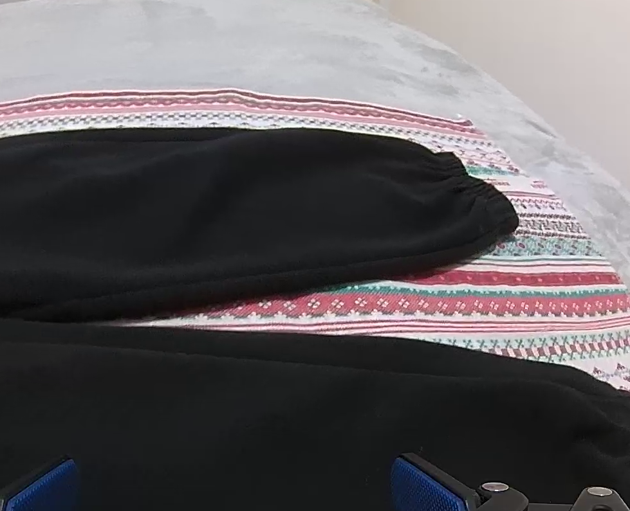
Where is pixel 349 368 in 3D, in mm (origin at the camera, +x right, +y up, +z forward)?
(15, -48, 201)

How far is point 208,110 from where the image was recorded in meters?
0.423

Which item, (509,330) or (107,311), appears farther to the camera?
(509,330)

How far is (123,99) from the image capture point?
1.403ft

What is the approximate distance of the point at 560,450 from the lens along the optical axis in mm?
189

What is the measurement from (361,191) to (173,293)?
155mm

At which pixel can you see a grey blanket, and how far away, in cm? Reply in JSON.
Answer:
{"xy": [170, 40], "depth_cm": 62.0}

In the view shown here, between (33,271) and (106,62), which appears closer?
(33,271)

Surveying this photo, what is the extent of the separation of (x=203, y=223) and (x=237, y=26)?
593mm

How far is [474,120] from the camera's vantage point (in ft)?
1.773

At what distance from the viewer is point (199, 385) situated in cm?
17.8

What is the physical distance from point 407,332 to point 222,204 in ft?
0.415

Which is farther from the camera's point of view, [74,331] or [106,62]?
[106,62]

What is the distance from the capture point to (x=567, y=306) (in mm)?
295

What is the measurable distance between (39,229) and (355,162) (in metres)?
0.220

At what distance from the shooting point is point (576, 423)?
198mm

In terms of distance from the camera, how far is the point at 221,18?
2.509 ft

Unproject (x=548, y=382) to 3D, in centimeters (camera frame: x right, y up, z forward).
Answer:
(11.8, -5.7, 21.5)
